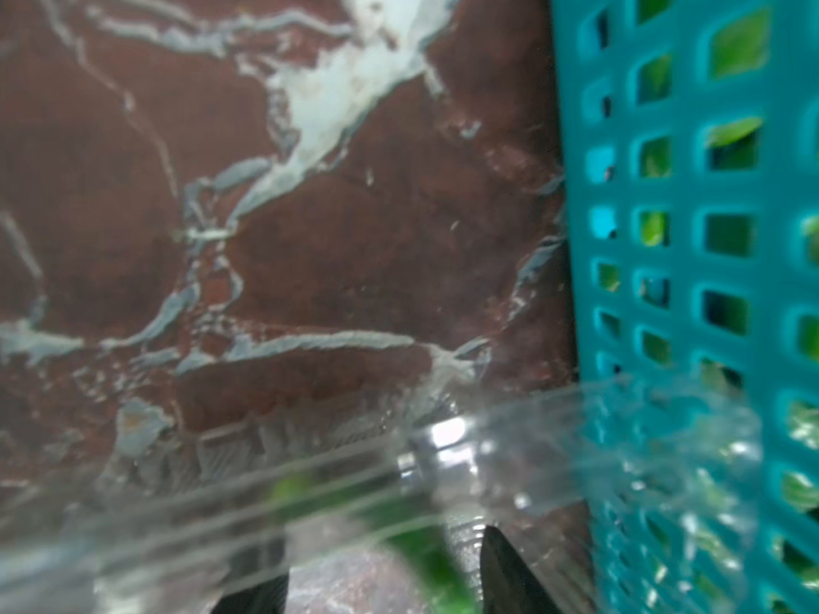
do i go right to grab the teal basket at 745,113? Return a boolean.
True
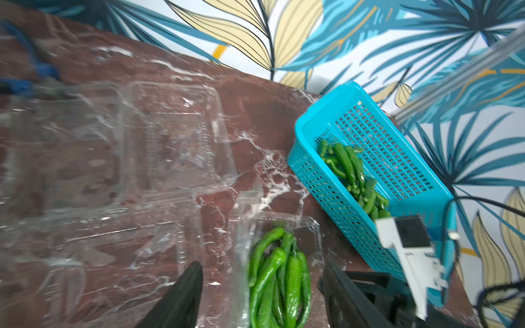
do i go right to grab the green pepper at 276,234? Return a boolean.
True
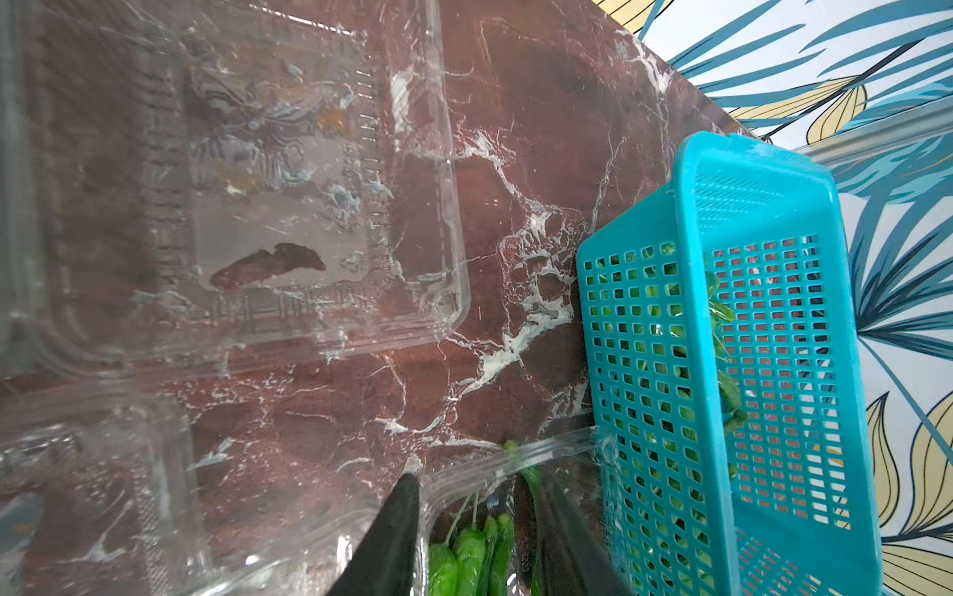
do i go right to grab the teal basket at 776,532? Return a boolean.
True
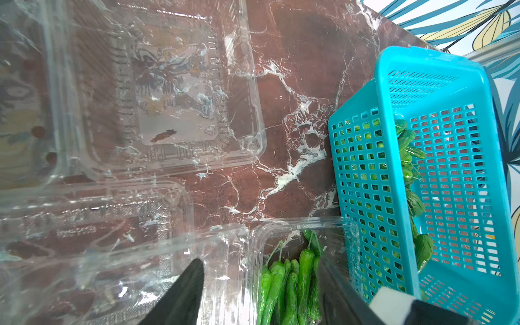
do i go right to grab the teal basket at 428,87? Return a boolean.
True
